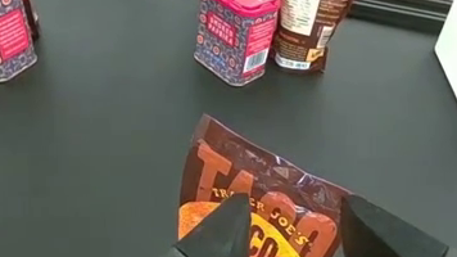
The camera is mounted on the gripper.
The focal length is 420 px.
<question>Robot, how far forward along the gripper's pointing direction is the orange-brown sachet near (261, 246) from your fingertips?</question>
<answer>67mm</answer>
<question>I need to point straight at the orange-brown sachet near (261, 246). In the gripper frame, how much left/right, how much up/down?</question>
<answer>8mm to the left; 57mm down</answer>
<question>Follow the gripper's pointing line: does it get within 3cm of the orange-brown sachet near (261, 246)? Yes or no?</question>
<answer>no</answer>
